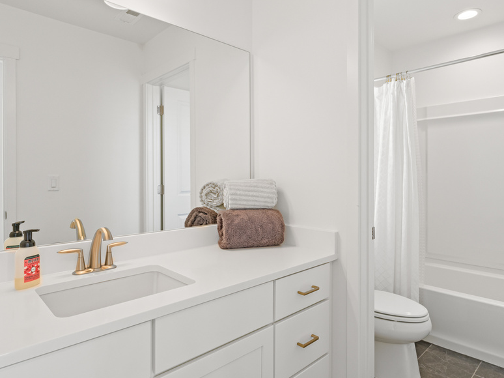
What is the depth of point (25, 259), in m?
0.965
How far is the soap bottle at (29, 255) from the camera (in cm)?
99.5
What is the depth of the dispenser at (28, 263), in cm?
99.5
